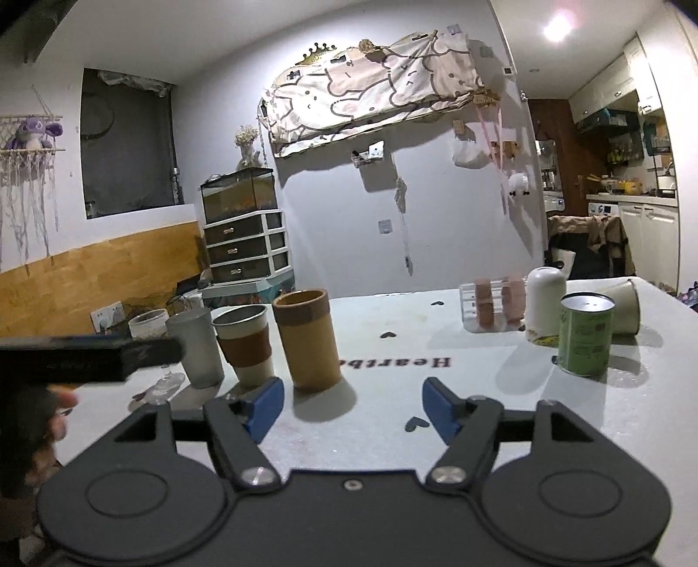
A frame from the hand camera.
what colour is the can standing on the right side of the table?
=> The can is green.
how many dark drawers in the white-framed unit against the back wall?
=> three
Depth of pixel <335, 288> from the viewer? Reply in plain English.
=> It's 144.1 centimeters away.
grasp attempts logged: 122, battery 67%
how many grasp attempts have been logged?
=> 122 grasp attempts
How far into the scene is the pale cup near <625, 299>, counting from the camera? Reply in plain English.
=> The pale cup near <625, 299> sits about 31.9 centimeters away.
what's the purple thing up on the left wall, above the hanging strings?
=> a plush toy
